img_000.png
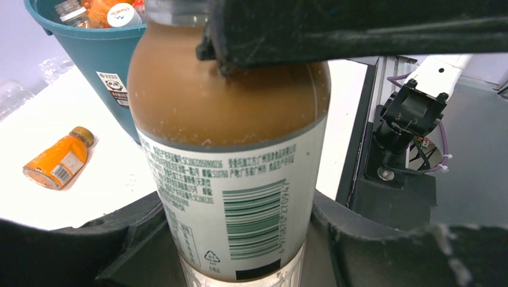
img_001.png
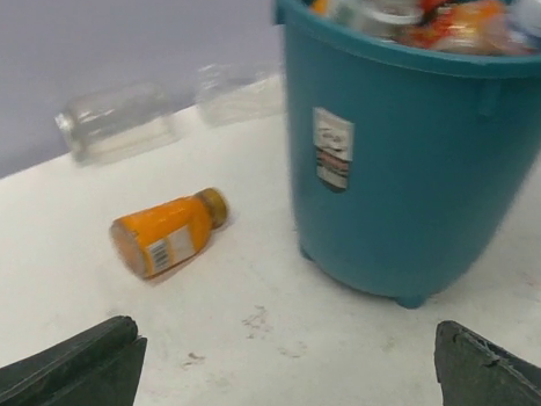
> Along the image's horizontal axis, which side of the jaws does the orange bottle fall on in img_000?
Left.
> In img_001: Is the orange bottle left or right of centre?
Left.
